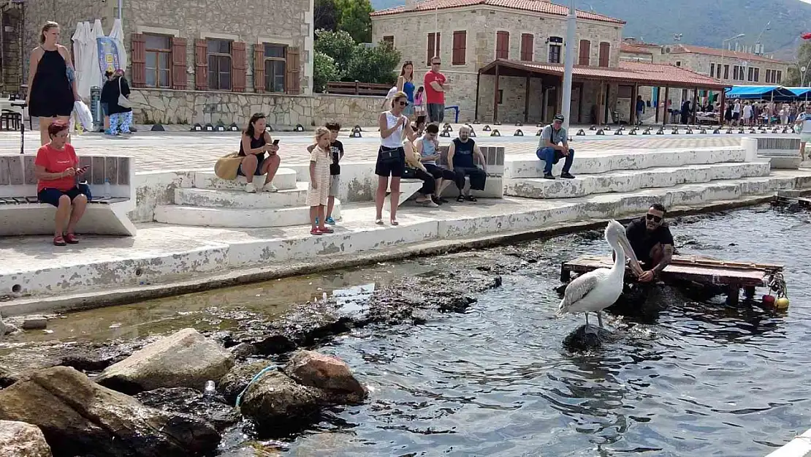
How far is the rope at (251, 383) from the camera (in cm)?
591.2
